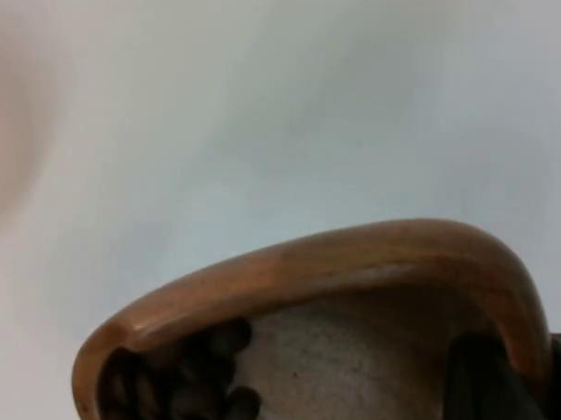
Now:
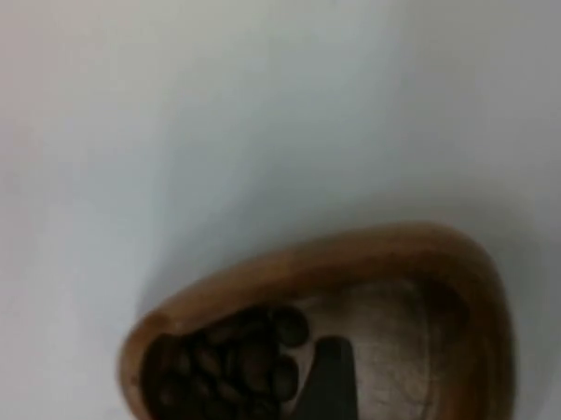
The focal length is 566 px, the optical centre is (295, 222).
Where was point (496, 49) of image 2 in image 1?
[429, 173]
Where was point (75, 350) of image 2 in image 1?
[188, 265]
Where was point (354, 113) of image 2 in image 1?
[359, 184]
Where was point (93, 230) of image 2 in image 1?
[217, 206]
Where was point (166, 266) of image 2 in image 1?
[248, 234]
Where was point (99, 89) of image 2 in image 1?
[242, 140]
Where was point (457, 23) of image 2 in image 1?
[415, 157]
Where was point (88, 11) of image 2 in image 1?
[249, 104]
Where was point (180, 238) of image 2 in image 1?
[259, 222]
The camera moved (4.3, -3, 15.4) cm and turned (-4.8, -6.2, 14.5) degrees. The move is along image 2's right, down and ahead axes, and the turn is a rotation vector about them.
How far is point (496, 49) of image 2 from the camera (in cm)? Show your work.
Same point in image 1: (429, 173)
Lens distortion: small
Corrected for the turn = (429, 173) rotated by (4.8, 6.2, -14.5) degrees = (474, 81)
Disparity in y = 81 - 49 = 32 px
Pixels from centre = 81 - 222 = -141 px
Depth = (focal length × move down - pixels from centre × move ahead) / disparity = (566 × (-3) - (-141) × 15.4) / 32 = (-1698 - (-2171.4)) / 32 = 473.4 / 32 = 14.8 cm
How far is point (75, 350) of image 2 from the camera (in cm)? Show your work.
Same point in image 1: (188, 265)
Lens distortion: small
Corrected for the turn = (188, 265) rotated by (4.8, 6.2, -14.5) degrees = (258, 235)
Disparity in x = 258 - 75 = 183 px
Pixels from centre = 258 - 295 = -37 px
Depth = (focal length × move right - pixels from centre × move ahead) / disparity = (566 × 4.3 - (-37) × 15.4) / 183 = (2433.8 - (-569.8)) / 183 = 3003.6 / 183 = 16.4 cm
